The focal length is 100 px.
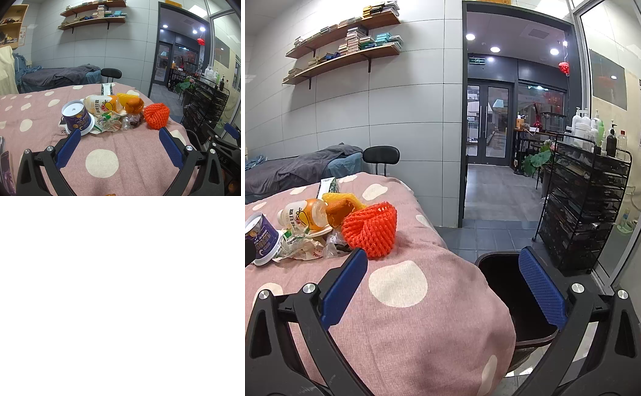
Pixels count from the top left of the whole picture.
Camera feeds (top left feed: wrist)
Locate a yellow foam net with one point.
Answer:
(126, 97)

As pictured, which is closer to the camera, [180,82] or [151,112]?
[151,112]

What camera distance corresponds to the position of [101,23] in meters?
1.184

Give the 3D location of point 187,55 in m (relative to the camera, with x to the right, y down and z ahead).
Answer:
(3.202, -2.092, 3.506)

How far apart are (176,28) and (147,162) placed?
4.779 m

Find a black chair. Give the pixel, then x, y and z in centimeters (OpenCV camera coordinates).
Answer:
[111,73], at (-12.5, -34.0, 132.7)

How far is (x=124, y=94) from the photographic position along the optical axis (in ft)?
1.141

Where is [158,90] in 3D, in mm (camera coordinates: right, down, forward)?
(1503, -315, 3617)

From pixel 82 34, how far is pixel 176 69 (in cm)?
387.4

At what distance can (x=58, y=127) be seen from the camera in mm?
244

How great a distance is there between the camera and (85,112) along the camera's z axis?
0.747 feet

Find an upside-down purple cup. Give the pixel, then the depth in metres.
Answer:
(77, 117), 0.206 metres

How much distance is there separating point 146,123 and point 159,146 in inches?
4.12

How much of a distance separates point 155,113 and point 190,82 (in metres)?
2.414

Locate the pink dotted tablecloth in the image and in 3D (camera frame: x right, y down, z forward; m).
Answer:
(41,114), at (-0.330, 0.066, 0.298)

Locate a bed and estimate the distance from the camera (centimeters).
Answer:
(57,77), 84.2 centimeters

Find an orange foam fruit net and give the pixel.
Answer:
(156,115)

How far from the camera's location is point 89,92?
484 millimetres

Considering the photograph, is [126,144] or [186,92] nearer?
[126,144]

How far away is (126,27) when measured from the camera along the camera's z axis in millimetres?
1160

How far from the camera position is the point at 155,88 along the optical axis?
3712 mm

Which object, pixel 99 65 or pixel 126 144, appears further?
pixel 99 65

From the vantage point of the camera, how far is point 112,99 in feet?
1.000
